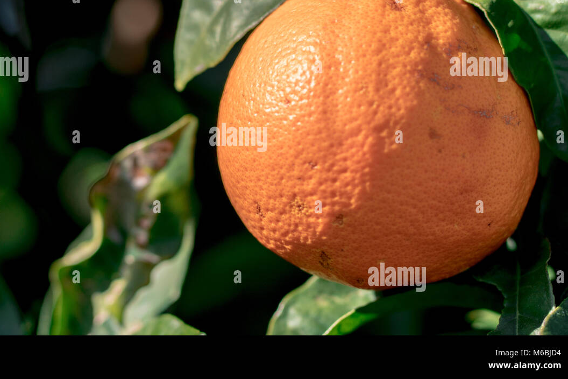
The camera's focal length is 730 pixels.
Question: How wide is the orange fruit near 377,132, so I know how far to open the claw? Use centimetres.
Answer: 7.1

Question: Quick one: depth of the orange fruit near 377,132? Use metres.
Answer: 0.152

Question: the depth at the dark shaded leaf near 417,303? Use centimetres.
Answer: 18.9

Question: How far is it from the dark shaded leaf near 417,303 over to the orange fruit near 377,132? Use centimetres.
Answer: 6.0

